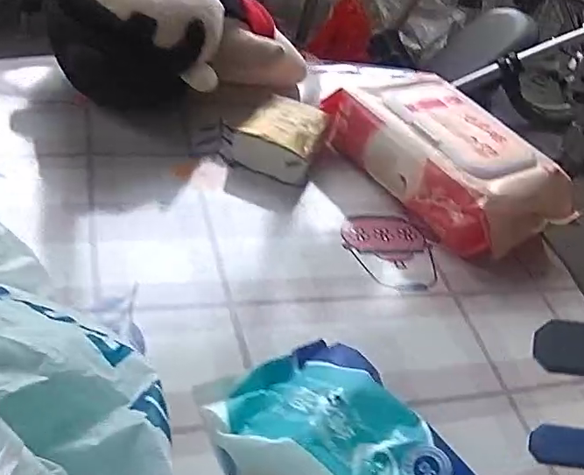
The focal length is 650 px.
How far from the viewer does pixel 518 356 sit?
0.386 metres

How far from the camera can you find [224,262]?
1.297 ft

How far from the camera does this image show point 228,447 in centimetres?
24.7

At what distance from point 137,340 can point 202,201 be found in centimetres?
13.2

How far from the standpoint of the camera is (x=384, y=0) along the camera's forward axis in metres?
1.607

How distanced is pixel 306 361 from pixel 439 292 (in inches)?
6.24

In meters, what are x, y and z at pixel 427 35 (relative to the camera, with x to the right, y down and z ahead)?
(0.330, -0.517, 1.573)

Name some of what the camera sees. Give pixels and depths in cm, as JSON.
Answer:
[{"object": "small gold packet", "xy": [275, 140], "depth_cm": 46.4}, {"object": "checked tablecloth", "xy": [240, 285], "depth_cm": 38.4}]

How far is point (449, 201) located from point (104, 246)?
0.230 metres

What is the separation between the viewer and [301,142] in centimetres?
47.1

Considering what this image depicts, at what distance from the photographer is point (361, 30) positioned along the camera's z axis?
1.332 meters

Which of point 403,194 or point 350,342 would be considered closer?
point 350,342

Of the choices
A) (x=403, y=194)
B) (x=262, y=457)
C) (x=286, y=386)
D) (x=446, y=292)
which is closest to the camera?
(x=262, y=457)

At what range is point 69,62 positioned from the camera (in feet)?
1.455

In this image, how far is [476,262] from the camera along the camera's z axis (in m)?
0.452

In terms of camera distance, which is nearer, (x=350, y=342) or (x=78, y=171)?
(x=350, y=342)

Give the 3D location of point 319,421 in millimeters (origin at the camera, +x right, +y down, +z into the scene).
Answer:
(10, 71, 248)

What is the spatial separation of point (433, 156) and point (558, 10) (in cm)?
116.6
